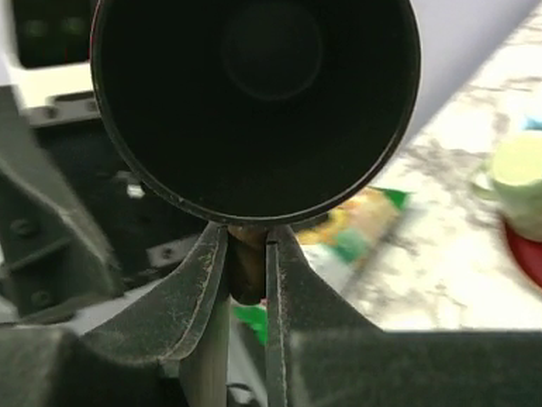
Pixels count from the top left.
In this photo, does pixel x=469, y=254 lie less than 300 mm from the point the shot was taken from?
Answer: No.
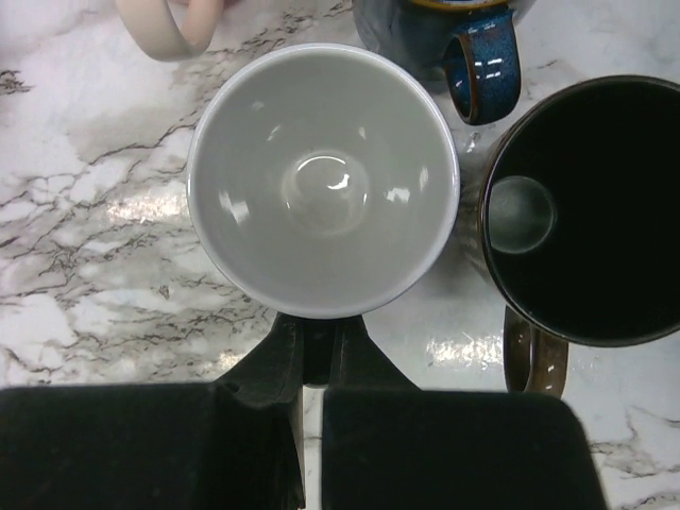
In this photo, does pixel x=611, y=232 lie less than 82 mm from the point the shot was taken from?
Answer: No.
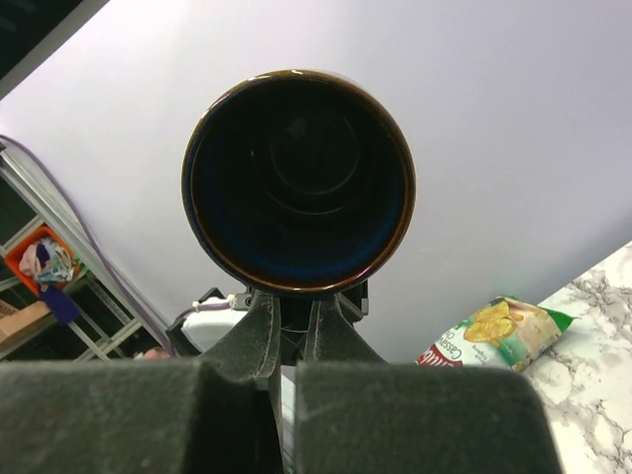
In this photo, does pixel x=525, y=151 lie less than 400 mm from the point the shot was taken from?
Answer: No.
